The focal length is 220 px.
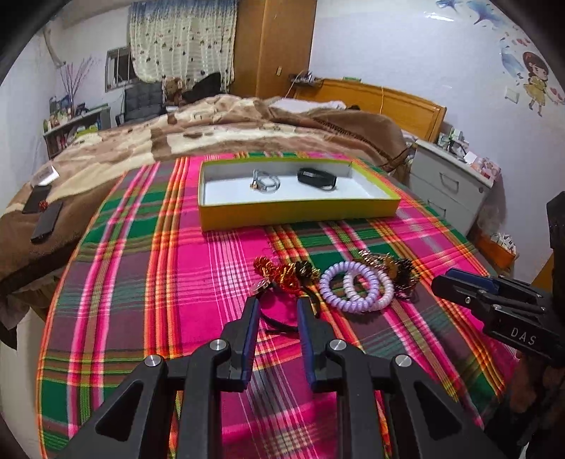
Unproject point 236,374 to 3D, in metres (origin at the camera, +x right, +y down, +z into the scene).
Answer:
(-0.016, 0.045, 0.067)

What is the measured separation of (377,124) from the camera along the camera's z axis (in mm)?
823

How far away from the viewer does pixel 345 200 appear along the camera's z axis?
0.256 metres

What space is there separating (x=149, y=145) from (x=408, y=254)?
0.849 metres

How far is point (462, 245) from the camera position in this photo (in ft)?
0.909

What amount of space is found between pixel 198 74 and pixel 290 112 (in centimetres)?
162.5

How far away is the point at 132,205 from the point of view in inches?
10.29

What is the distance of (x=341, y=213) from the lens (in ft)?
0.883

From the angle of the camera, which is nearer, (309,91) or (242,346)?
(242,346)

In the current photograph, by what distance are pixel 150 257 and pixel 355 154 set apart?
79.4 centimetres

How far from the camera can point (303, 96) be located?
1746mm

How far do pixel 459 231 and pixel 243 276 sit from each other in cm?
97.7

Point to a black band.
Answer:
(316, 177)

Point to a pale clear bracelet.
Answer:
(265, 182)

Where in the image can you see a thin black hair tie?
(279,323)

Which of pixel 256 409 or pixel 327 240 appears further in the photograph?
pixel 327 240

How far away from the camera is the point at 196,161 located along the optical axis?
399 millimetres

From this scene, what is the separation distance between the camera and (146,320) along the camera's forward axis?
142mm

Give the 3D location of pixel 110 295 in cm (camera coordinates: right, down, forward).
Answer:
(-15.5, 4.4, 15.0)

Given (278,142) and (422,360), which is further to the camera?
(278,142)
